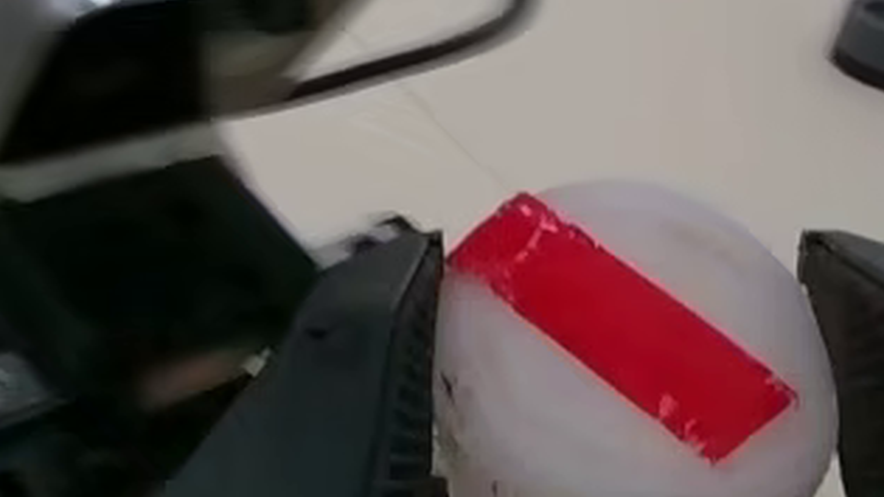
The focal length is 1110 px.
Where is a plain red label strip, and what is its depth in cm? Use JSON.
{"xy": [615, 321], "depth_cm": 9.0}
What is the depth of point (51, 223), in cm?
14.6
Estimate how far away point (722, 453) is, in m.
0.084
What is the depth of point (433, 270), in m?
0.095
